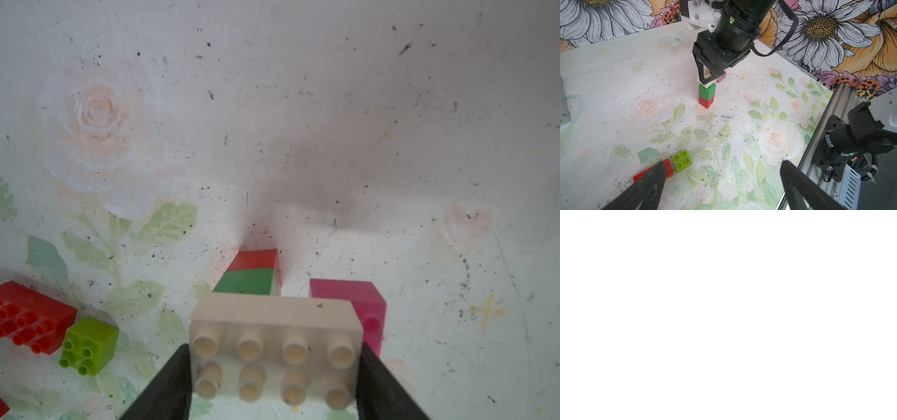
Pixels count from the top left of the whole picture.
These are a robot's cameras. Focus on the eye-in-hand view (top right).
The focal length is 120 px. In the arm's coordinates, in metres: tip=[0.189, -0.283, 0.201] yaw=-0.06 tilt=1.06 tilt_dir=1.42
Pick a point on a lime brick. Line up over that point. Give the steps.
Lime brick: at (682, 161)
Spot straight below the gripper: (711, 178)
Error right in the image ≈ -0.062 m
Error up in the image ≈ 0.028 m
Image right, in the arm's axes = (cos(yaw), sin(yaw)) = (cos(-0.06), sin(-0.06)) = (0.998, -0.060)
Image up, in the arm's axes = (-sin(yaw), cos(yaw)) = (0.060, 0.998)
Move = error right × image right + error up × image up = -0.062 × (0.998, -0.060) + 0.028 × (0.060, 0.998) = (-0.060, 0.032) m
New position = tip + move = (0.189, -0.283) + (-0.060, 0.032) = (0.129, -0.251) m
Distance to move = √((-0.060)² + 0.032²) = 0.068 m
Lined up to begin with (within 0.02 m)? 0.068 ≥ 0.02, so no
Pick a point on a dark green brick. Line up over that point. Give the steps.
Dark green brick: at (706, 92)
Spot straight below the gripper: (711, 178)
Error right in the image ≈ -0.025 m
Error up in the image ≈ 0.170 m
Image right, in the arm's axes = (cos(yaw), sin(yaw)) = (cos(-0.06), sin(-0.06)) = (0.998, -0.060)
Image up, in the arm's axes = (-sin(yaw), cos(yaw)) = (0.060, 0.998)
Move = error right × image right + error up × image up = -0.025 × (0.998, -0.060) + 0.170 × (0.060, 0.998) = (-0.015, 0.171) m
New position = tip + move = (0.189, -0.283) + (-0.015, 0.171) = (0.174, -0.112) m
Distance to move = √((-0.015)² + 0.171²) = 0.172 m
Lined up to begin with (within 0.02 m)? 0.172 ≥ 0.02, so no
